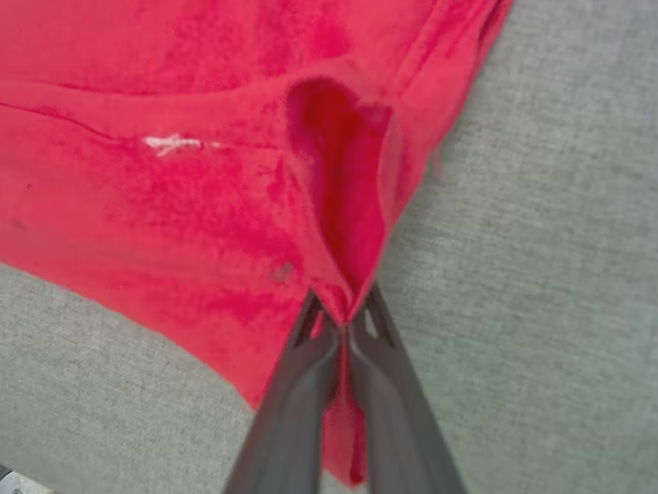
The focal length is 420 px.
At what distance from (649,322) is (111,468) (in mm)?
179

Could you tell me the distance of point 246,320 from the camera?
0.126 metres

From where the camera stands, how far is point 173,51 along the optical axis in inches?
5.20

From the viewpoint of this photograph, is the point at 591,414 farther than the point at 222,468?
No

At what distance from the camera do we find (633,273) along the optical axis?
10.8 centimetres

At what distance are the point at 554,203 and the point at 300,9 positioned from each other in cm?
9.1

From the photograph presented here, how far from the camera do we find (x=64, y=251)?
0.140m

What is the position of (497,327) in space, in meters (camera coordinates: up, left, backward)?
(-0.023, -0.048, -0.115)

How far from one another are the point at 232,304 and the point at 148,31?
3.58 inches

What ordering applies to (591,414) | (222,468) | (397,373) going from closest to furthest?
(397,373), (591,414), (222,468)

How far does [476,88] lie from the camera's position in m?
0.116

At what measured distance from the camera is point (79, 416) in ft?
0.481

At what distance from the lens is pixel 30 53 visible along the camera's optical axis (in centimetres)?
14.3

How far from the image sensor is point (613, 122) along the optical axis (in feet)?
0.360

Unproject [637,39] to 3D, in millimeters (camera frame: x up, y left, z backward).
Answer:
(57, -84, -109)

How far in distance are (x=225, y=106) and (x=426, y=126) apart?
0.194 ft

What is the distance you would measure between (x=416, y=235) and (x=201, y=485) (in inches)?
4.23

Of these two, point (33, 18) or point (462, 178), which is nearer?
point (462, 178)

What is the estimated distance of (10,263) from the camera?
148mm

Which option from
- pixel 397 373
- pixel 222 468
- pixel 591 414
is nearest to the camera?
pixel 397 373

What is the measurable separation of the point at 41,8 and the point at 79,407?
139mm

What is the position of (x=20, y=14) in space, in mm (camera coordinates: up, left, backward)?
(80, 107, -143)

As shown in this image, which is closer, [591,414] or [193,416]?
[591,414]
